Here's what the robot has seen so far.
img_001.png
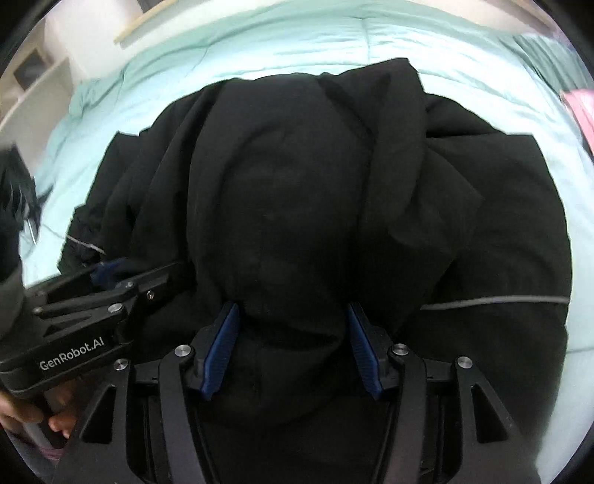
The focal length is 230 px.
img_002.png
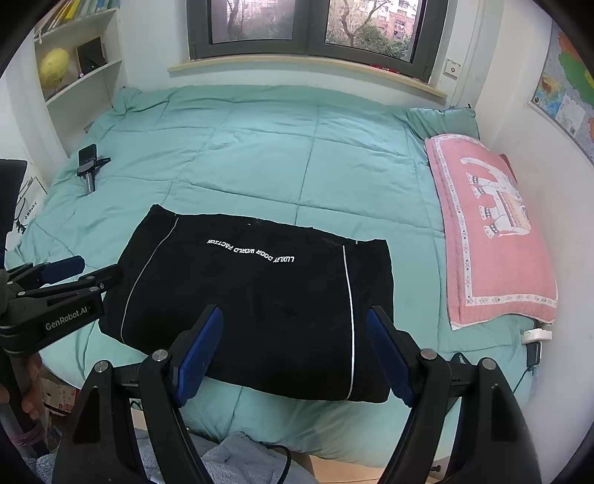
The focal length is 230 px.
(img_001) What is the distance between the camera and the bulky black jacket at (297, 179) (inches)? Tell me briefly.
About 3.7 inches from the camera.
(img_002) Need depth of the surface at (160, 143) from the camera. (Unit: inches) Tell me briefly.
Around 25.8 inches.
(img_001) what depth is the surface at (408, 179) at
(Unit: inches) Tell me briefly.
That's 3.5 inches.
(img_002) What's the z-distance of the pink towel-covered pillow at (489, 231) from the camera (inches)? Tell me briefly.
Approximately 15.5 inches.
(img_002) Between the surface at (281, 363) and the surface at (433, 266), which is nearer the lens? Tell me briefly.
Looks like the surface at (281, 363).
